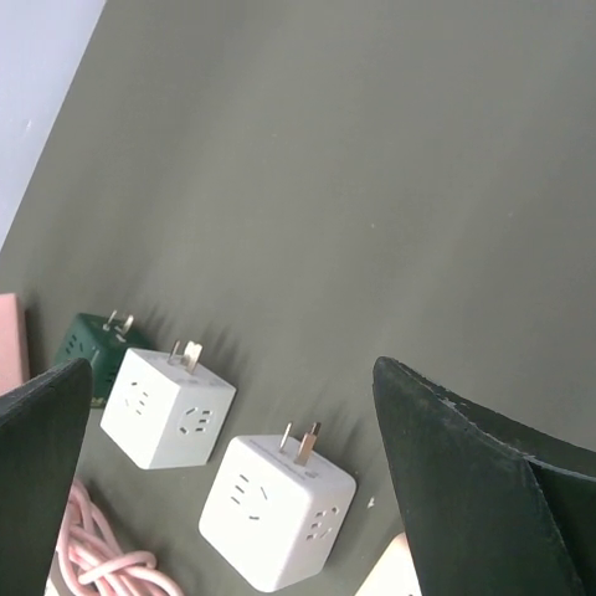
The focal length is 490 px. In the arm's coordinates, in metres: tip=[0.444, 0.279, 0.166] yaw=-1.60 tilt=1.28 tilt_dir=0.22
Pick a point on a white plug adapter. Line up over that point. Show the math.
White plug adapter: pixel (278, 499)
Where the gripper would land: (410, 407)
Offset right in the picture ≈ -0.051 m
Offset up in the picture ≈ -0.045 m
Picture right, in the arm's axes = (cos(yaw), sin(yaw)) = (cos(-1.60), sin(-1.60)) = (-0.029, -1.000)
Picture up, in the arm's axes = (-sin(yaw), cos(yaw)) = (1.000, -0.029)
Move = offset right · picture right + offset up · picture up = -0.051 · (-0.029, -1.000) + (-0.045) · (1.000, -0.029) = (-0.044, 0.052) m
Goal = tip + move = (0.444, 0.279) + (-0.044, 0.052) = (0.400, 0.331) m
Distance to move = √((-0.044)² + 0.052²) = 0.068 m
Lined up to begin with (within 0.02 m)? 0.068 ≥ 0.02, so no
